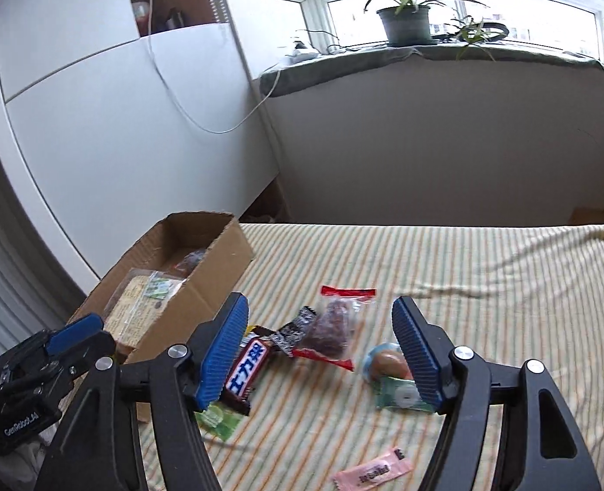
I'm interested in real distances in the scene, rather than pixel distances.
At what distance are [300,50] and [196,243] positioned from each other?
820mm

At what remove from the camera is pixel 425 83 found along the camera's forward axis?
0.487m

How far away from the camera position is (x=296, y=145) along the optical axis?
2.501 ft

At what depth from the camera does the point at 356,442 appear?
15.1cm

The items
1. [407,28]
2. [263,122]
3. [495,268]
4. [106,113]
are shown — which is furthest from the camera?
[263,122]

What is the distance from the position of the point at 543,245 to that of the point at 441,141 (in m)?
0.451

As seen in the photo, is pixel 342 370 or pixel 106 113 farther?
pixel 106 113

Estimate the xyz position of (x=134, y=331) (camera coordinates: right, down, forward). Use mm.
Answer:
(-174, 91, 229)

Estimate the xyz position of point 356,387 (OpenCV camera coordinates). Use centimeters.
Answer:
(4.1, 11.2, 18.6)

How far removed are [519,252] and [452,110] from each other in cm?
45.2

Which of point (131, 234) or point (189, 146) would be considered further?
point (189, 146)

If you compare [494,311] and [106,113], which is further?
[106,113]

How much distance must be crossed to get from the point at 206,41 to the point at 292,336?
689mm

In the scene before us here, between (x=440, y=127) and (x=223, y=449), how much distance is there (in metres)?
0.710

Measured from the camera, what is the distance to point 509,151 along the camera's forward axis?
1.608ft

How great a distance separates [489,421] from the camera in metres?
0.125

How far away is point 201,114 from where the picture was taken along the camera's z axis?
1.792ft

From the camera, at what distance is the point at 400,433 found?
146mm

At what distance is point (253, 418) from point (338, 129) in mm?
678

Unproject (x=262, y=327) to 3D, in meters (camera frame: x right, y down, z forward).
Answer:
(-0.038, 0.079, 0.247)

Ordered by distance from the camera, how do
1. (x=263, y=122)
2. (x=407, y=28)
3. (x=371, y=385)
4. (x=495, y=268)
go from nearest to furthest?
(x=371, y=385) → (x=495, y=268) → (x=407, y=28) → (x=263, y=122)

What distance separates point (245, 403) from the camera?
19.0 centimetres

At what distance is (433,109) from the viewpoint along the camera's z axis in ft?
1.711
